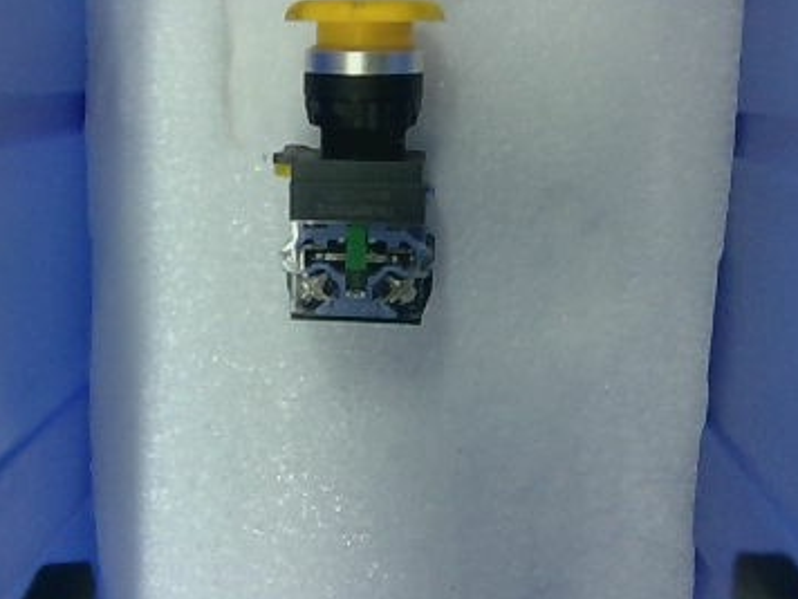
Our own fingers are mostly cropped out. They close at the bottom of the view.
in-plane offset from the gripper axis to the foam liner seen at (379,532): 0.1 inches right, 1.8 inches down
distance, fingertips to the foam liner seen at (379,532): 5.2 inches
